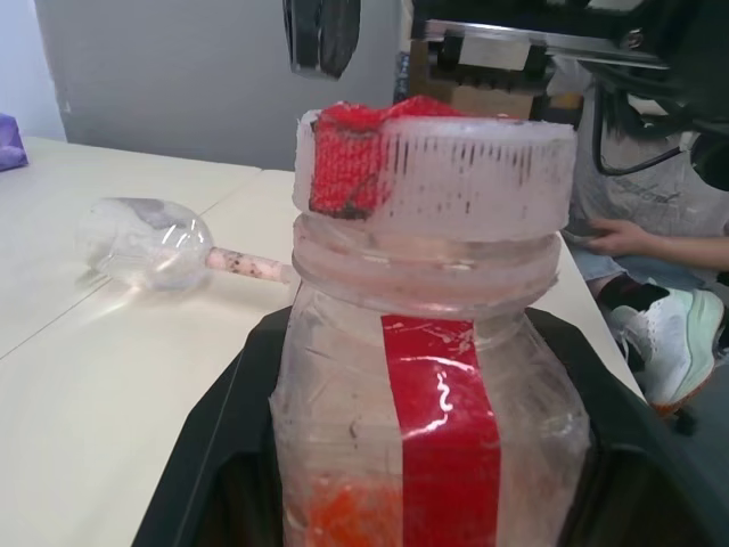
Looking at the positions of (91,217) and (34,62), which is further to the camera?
(34,62)

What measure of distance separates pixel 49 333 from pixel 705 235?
42.21 inches

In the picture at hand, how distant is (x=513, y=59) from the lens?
106 millimetres

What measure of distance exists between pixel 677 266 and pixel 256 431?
3.466 feet

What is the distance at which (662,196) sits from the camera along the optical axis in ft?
2.86

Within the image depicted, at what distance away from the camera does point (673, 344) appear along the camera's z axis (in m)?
0.83

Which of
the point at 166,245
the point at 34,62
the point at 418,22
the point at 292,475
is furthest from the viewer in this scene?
the point at 34,62

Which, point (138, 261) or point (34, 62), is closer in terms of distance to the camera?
point (138, 261)

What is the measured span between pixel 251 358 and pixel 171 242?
0.892 ft

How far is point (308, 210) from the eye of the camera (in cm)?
6.3

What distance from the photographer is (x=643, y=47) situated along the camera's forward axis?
0.10 metres

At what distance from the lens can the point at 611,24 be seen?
9.8 cm

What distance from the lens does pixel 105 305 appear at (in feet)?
1.08

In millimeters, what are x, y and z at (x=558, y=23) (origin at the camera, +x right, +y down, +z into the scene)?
(43, -56, 99)

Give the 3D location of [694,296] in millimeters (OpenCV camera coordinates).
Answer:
(635, 42, 854)

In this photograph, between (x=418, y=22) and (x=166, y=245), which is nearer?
(x=418, y=22)

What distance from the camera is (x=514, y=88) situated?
112 millimetres

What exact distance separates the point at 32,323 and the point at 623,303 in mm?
929

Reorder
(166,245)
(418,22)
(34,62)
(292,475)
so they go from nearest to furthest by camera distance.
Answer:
(292,475) < (418,22) < (166,245) < (34,62)

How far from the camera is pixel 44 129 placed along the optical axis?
2.474ft

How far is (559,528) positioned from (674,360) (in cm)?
94.9

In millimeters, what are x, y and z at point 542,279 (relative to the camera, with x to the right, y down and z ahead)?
(26, 1, 65)
